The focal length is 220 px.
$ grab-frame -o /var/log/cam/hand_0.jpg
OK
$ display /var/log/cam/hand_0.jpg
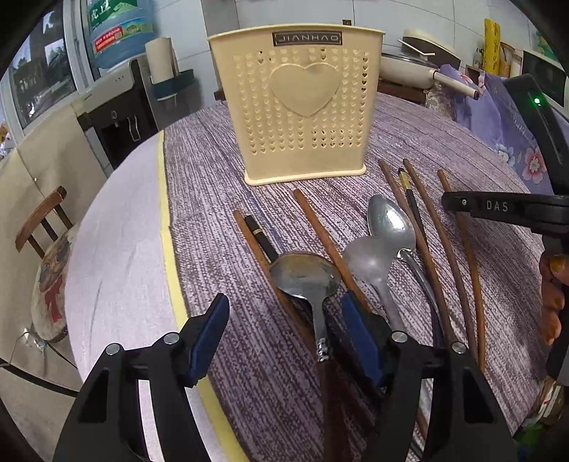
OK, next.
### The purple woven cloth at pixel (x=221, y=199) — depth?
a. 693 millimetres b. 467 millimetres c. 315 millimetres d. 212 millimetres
d. 212 millimetres

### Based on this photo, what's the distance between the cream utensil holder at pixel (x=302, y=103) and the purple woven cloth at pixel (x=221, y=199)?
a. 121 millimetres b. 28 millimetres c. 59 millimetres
a. 121 millimetres

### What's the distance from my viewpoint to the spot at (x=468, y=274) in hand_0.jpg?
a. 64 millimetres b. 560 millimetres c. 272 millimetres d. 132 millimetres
d. 132 millimetres

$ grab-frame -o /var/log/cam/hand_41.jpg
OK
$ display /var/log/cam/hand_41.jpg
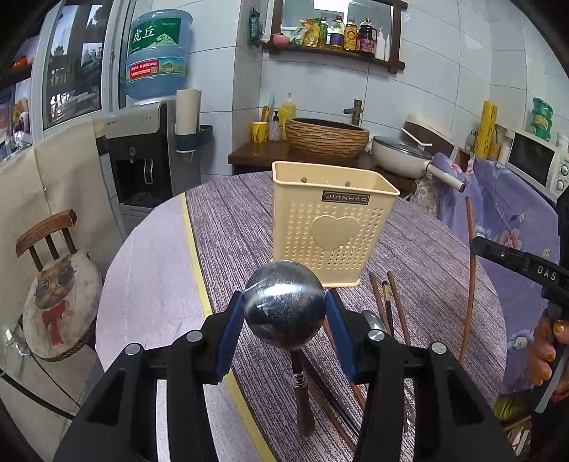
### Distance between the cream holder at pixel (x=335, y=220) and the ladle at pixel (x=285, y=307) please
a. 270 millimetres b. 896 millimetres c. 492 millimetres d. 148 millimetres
d. 148 millimetres

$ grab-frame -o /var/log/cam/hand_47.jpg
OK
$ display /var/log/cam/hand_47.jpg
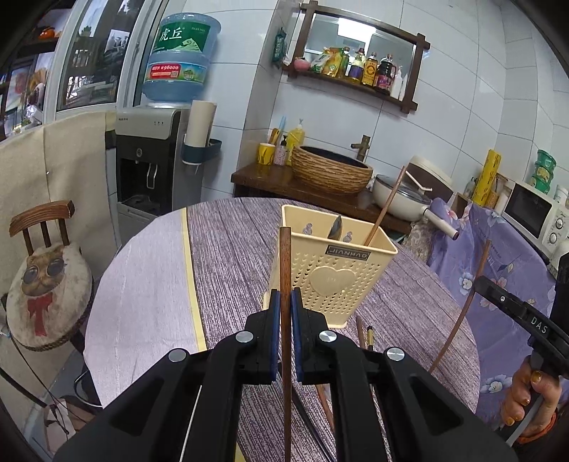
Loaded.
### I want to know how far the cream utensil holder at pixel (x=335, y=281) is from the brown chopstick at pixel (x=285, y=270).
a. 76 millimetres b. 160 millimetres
b. 160 millimetres

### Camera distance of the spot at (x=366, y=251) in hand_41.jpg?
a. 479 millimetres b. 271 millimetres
b. 271 millimetres

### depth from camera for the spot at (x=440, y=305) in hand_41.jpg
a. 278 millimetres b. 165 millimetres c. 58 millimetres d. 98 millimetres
a. 278 millimetres

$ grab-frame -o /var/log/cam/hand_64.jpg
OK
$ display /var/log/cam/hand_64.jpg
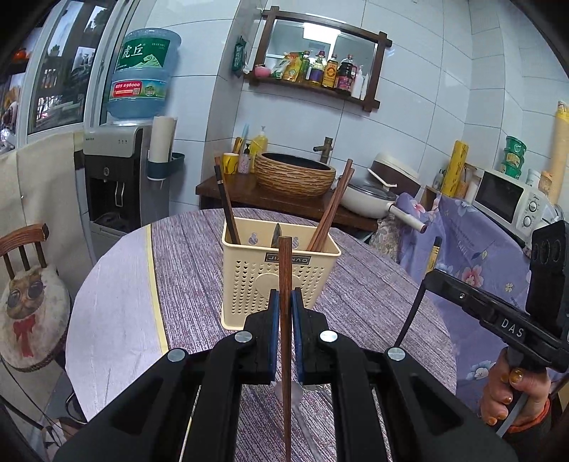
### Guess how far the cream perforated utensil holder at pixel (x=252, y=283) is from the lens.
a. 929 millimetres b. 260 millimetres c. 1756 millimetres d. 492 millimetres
b. 260 millimetres

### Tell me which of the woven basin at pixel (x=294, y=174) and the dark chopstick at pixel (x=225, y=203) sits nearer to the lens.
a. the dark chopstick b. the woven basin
a. the dark chopstick

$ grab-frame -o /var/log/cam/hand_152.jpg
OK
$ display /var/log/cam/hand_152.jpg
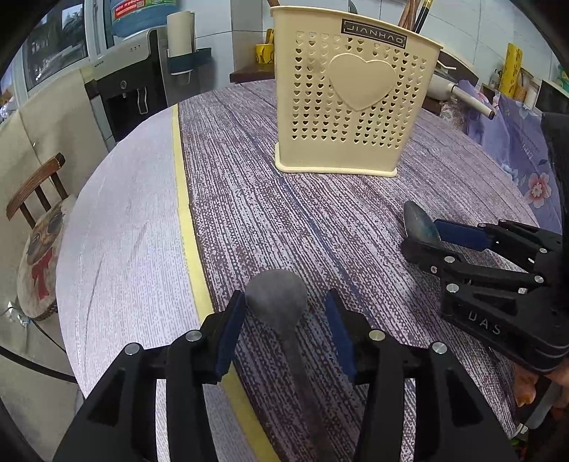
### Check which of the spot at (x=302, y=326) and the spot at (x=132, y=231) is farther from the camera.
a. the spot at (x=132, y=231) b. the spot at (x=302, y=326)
a. the spot at (x=132, y=231)

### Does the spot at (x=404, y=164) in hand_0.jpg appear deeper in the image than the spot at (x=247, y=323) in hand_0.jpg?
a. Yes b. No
a. Yes

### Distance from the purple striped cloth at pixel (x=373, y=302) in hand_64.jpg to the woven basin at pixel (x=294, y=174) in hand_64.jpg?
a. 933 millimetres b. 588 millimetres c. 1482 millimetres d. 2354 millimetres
b. 588 millimetres

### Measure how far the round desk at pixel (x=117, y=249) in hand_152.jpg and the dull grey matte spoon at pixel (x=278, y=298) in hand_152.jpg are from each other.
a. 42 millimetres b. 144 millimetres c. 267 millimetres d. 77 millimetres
b. 144 millimetres

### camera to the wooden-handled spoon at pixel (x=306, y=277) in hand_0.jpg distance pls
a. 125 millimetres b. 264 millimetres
a. 125 millimetres

